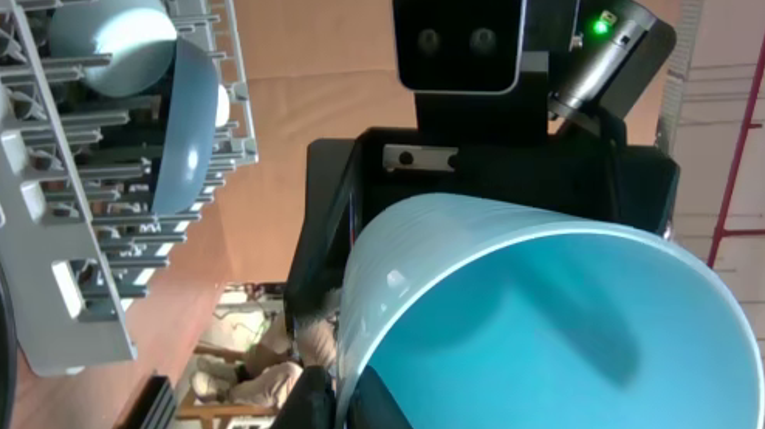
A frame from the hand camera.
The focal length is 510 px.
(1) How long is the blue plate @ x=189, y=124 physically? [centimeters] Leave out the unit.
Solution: 17.0
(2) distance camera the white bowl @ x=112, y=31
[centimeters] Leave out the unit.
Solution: 44.6
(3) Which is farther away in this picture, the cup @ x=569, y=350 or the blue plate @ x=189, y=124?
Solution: blue plate
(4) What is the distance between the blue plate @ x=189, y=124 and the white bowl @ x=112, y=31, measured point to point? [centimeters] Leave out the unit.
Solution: 10.4
